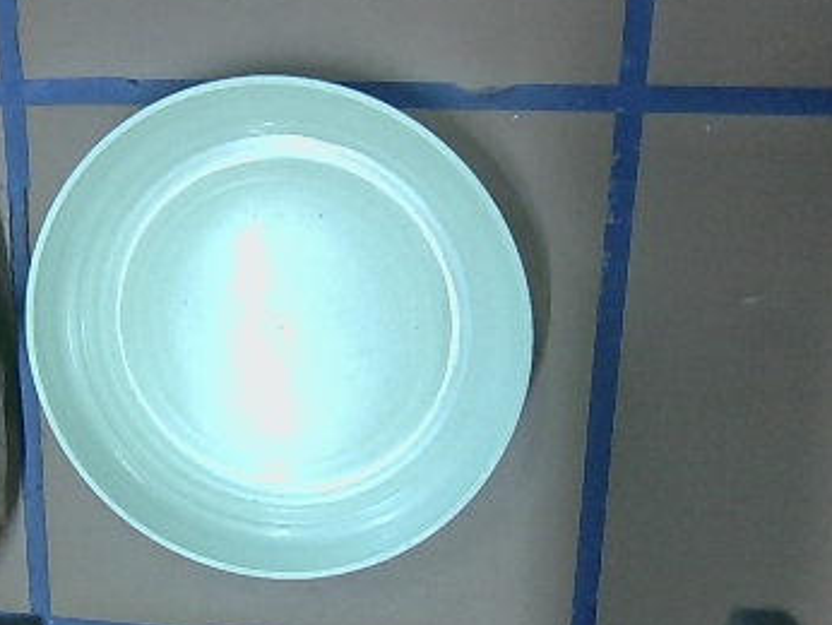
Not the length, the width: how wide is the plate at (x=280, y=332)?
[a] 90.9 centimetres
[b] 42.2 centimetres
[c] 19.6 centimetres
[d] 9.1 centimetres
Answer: c
